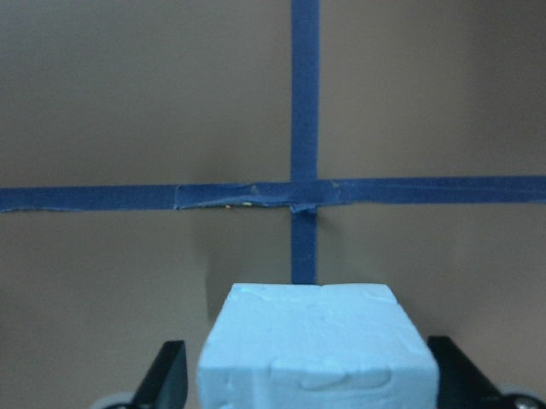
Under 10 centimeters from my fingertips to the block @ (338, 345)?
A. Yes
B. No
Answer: A
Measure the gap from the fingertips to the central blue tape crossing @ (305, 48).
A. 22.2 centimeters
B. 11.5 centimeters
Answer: B
